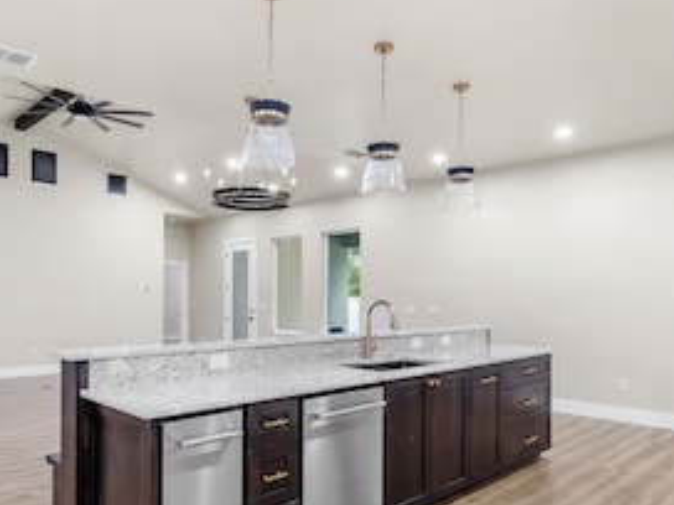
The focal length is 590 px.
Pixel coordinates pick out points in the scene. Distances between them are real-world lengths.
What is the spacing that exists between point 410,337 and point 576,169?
3.67 meters

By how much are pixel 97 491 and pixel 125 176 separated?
8.60 metres

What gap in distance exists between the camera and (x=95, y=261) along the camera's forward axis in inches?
390

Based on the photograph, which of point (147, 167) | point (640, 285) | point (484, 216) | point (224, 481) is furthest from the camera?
point (147, 167)

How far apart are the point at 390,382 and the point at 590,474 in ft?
7.20

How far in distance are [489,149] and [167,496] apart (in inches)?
222

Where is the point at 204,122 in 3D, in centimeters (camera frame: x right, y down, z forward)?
(-136, -127, 610)

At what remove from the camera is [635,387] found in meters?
6.31

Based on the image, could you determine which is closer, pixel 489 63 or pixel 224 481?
pixel 224 481

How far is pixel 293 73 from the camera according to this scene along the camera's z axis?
462cm

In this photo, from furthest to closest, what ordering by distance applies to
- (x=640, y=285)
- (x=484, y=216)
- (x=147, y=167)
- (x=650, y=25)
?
(x=147, y=167), (x=484, y=216), (x=640, y=285), (x=650, y=25)

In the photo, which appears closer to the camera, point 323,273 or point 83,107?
point 83,107

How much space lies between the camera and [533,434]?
15.0ft

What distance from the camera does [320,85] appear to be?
193 inches

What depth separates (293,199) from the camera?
34.2 feet

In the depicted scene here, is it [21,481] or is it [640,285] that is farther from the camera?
[640,285]

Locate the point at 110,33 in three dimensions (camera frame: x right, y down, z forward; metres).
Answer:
(-1.45, -1.36, 3.87)

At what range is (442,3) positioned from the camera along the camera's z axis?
349 centimetres

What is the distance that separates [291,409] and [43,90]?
20.1 feet

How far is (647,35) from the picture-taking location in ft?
12.9

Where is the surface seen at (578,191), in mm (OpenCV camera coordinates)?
(2699, -631, 6921)

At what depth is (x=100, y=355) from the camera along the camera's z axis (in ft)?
8.66

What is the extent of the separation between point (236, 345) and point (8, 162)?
743 centimetres
